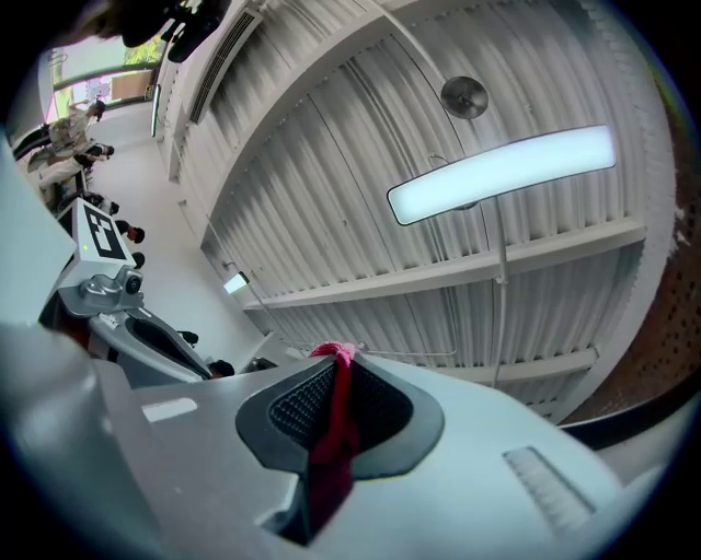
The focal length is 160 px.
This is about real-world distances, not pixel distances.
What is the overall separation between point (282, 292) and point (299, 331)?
898 millimetres

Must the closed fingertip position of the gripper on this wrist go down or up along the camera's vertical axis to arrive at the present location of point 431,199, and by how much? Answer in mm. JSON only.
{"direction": "up", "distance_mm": 372}

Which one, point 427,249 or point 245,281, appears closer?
point 427,249

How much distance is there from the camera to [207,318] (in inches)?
102.77

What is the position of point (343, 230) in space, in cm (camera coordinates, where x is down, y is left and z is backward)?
(-40.1, 2.6, -138.9)

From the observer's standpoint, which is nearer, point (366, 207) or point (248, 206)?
point (366, 207)

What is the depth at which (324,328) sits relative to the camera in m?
2.406

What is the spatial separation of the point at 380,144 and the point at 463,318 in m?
1.531

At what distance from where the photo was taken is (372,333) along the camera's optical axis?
1963 millimetres

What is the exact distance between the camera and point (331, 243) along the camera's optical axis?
1.522 m

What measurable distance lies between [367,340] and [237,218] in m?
2.461

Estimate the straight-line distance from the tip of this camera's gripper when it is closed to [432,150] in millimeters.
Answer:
1173

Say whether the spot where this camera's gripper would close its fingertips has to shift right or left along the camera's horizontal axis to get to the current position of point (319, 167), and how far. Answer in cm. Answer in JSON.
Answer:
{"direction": "left", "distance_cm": 20.6}

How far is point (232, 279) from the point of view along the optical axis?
203.5 centimetres

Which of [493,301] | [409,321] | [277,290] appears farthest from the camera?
[277,290]

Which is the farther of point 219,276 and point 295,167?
point 219,276

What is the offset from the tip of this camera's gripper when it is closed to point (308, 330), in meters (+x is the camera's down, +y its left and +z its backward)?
(0.867, 0.641, -2.605)

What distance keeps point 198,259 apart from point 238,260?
114.6cm

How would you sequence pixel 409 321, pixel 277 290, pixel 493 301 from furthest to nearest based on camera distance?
pixel 277 290 → pixel 409 321 → pixel 493 301

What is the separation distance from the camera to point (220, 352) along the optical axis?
8.483 feet

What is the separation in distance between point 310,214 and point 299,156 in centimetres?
51.3

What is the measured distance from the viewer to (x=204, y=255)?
2.874 m

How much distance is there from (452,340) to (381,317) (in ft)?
2.580

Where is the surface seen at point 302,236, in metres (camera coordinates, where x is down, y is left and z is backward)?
(-0.412, 0.445, -1.643)

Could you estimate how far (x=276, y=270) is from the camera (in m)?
2.207

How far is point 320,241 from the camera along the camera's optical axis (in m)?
1.570

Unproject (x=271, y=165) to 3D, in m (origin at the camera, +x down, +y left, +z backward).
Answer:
(-1.067, 0.720, -1.334)
